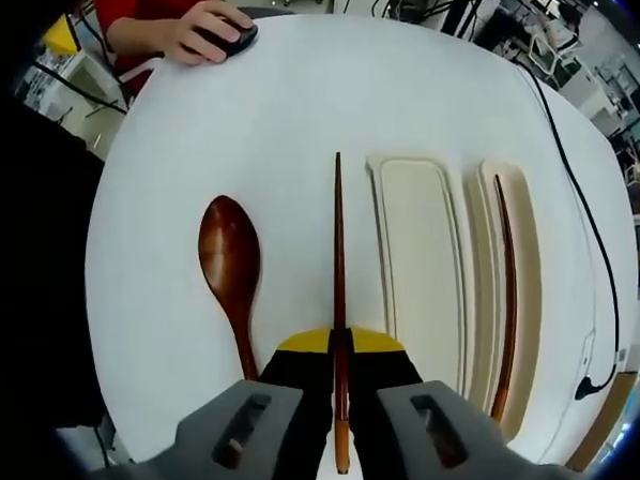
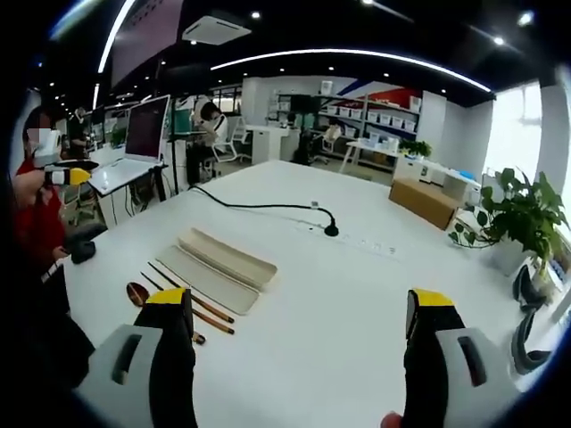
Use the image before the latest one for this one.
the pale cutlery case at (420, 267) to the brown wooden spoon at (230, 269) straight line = 111 millimetres
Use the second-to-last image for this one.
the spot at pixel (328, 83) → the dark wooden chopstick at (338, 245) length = 139 millimetres
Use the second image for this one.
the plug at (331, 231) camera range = 470 millimetres
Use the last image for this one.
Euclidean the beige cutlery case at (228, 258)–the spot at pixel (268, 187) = 416 millimetres
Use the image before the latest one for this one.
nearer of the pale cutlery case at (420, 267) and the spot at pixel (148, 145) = the pale cutlery case at (420, 267)
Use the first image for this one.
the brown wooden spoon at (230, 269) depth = 119 millimetres
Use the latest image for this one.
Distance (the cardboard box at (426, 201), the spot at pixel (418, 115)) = 5212 millimetres
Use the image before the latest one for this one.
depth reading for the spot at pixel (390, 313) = 123 millimetres
